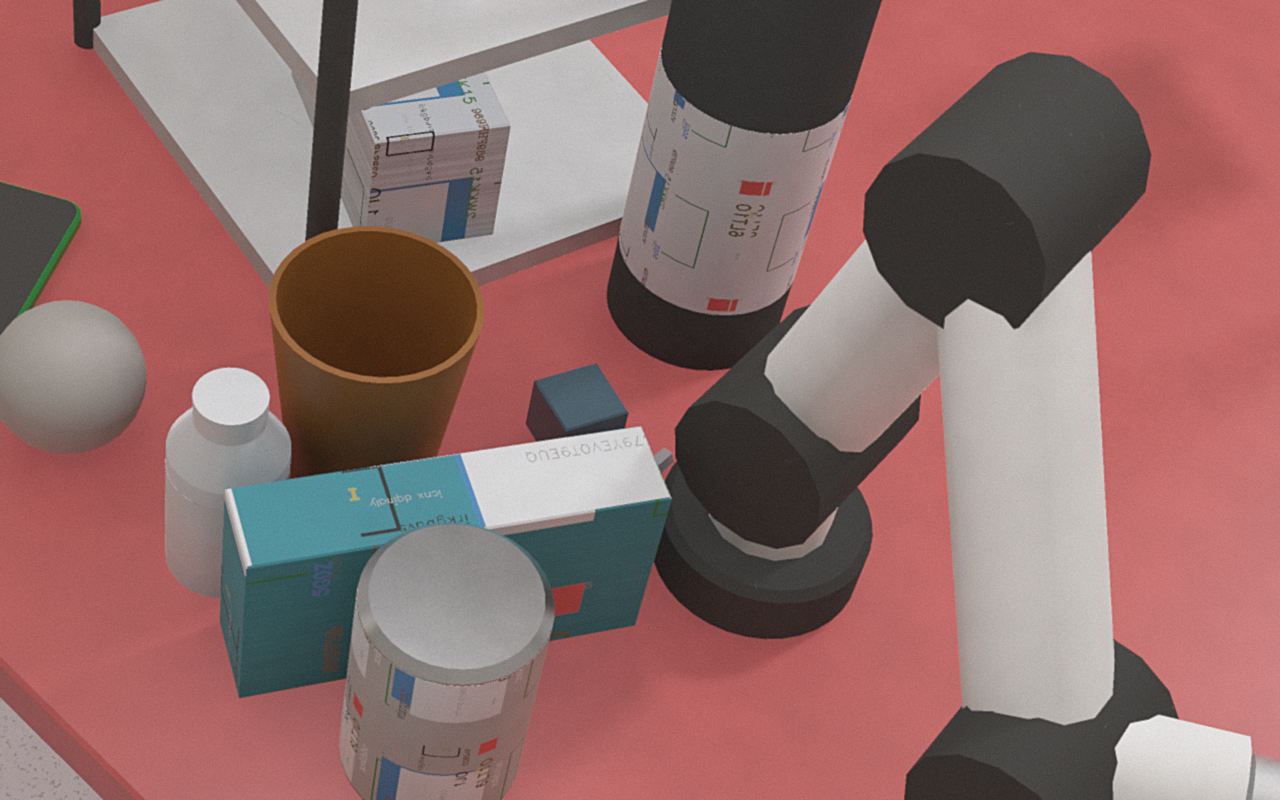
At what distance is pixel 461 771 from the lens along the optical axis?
832 mm

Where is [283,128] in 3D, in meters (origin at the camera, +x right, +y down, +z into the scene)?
(-0.180, -0.137, 1.096)

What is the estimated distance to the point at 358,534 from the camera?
0.841 metres

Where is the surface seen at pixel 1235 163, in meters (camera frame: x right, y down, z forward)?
(0.337, -0.134, 1.228)

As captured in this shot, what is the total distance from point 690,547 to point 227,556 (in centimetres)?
20.0

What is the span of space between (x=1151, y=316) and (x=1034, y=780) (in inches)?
17.12

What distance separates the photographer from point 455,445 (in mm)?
996

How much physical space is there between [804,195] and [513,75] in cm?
23.6

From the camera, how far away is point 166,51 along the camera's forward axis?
3.672 ft

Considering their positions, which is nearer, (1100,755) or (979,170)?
(979,170)

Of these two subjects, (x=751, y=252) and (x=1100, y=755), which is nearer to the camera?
(x=1100, y=755)

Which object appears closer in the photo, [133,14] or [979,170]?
[979,170]

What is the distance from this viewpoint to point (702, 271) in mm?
1003

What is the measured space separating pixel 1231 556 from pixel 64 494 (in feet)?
1.772

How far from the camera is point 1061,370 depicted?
0.759m

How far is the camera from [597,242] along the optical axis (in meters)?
1.099

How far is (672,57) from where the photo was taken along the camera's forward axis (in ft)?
3.092
